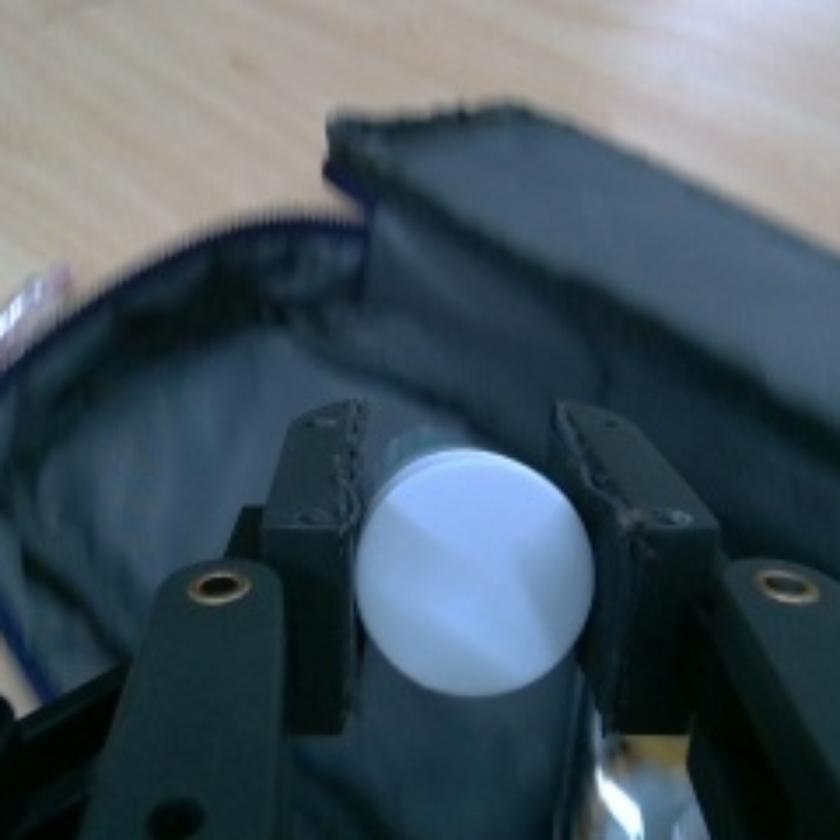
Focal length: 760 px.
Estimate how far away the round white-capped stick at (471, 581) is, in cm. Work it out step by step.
Actual size ≈ 2.6 cm
Endpoints: (437, 686), (512, 461)
Apparent size = √((512 - 437)² + (686 - 461)²) = 237 px
Distance from the camera = focal length · actual size / apparent size = 760 · 2.6 / 237 = 8.3 cm
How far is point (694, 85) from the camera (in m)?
0.280
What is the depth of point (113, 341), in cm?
18.1
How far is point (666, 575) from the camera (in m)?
0.075
